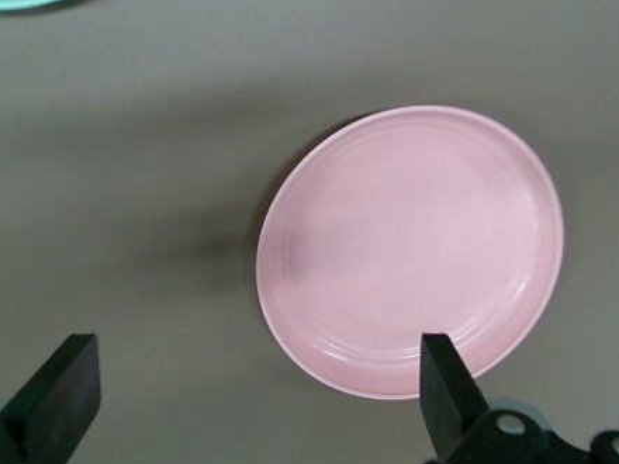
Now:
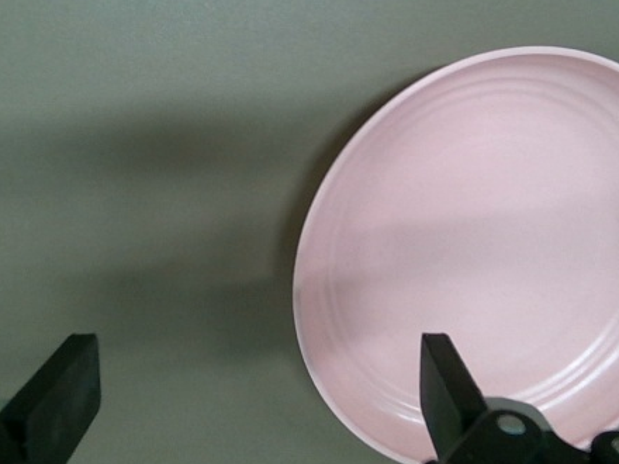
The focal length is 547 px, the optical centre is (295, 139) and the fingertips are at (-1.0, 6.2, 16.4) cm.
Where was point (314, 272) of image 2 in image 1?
[274, 232]
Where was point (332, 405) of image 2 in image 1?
[274, 332]
